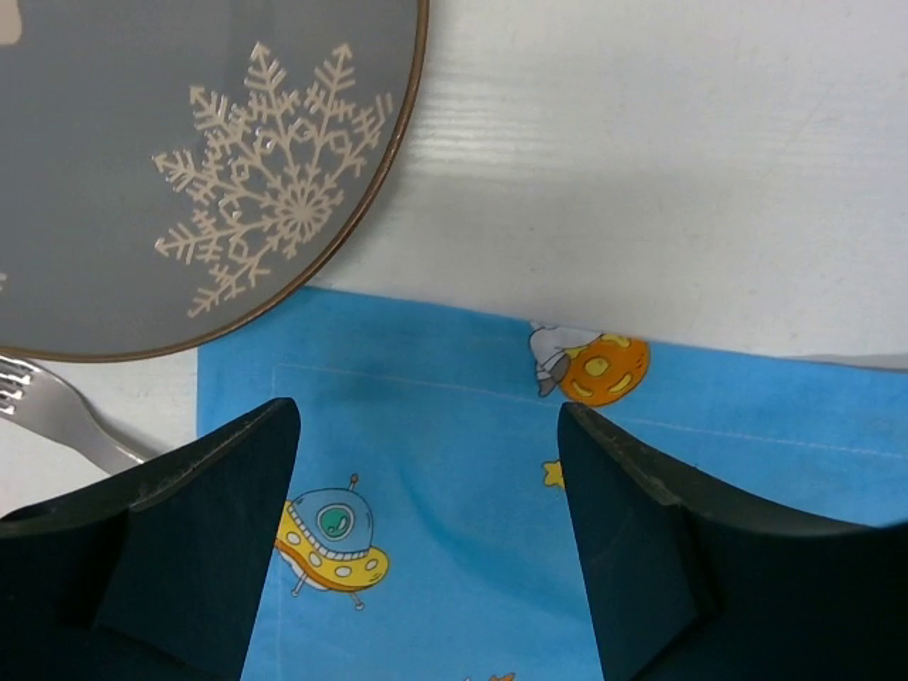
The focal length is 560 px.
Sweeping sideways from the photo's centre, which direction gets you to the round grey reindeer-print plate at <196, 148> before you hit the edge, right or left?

left

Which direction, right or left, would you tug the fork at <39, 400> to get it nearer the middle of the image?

right

